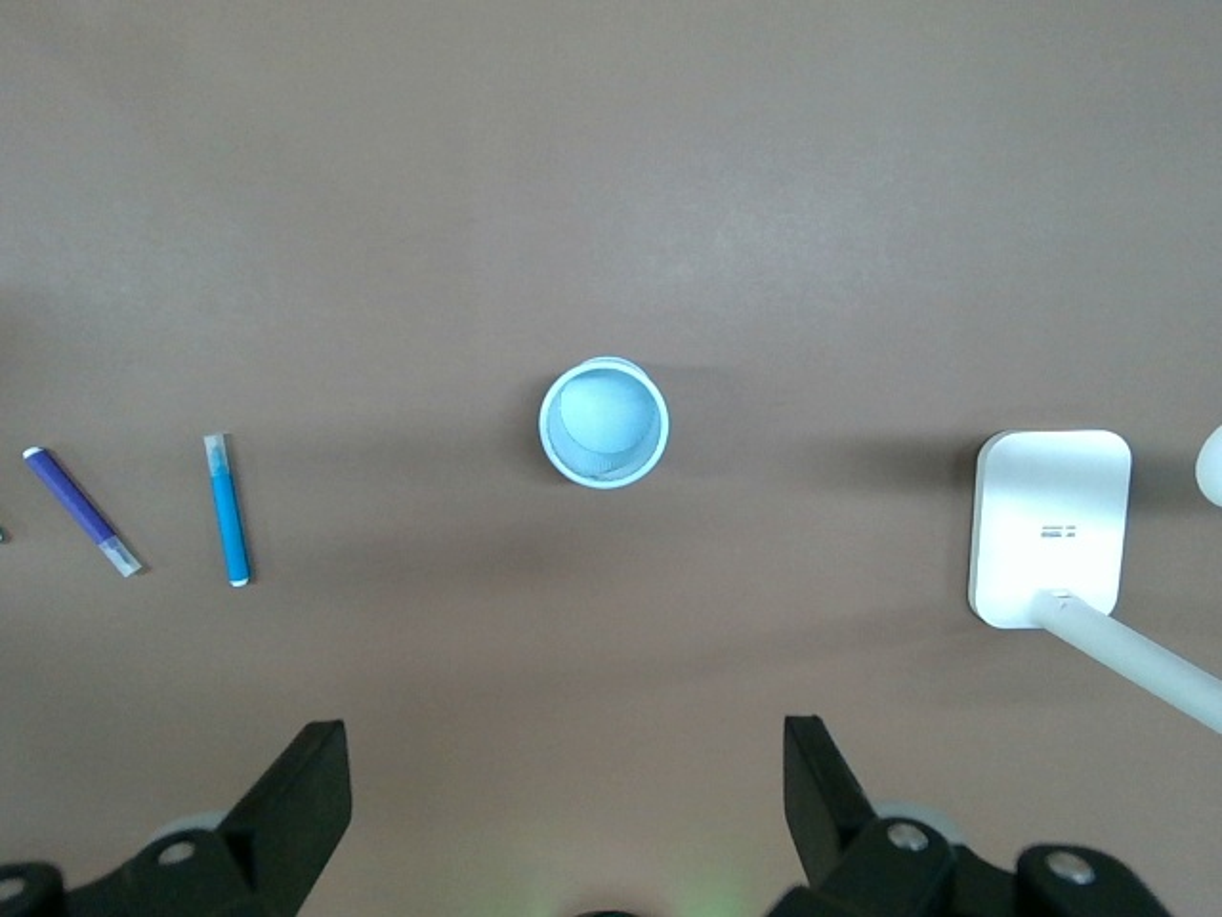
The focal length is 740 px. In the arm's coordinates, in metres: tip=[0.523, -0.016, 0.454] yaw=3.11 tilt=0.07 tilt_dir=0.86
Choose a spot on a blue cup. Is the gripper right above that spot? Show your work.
Blue cup: pixel (604, 419)
Going straight down, the gripper lands at: (620, 442)
Gap right in the image ≈ -0.014 m
Gap up in the image ≈ 0.019 m
Image right, in the arm's axes = (cos(yaw), sin(yaw)) = (cos(3.11), sin(3.11)) = (-1.000, 0.032)
Image up, in the arm's axes = (-sin(yaw), cos(yaw)) = (-0.032, -1.000)
Move = gap right * image right + gap up * image up = -0.014 * (-1.000, 0.032) + 0.019 * (-0.032, -1.000) = (0.013, -0.019) m
New position = tip + move = (0.523, -0.016) + (0.013, -0.019) = (0.536, -0.035) m
Length of the move = sqrt(0.013^2 + (-0.019)^2) = 0.023 m
Lined up (within 0.02 m)? 0.023 >= 0.02, so no
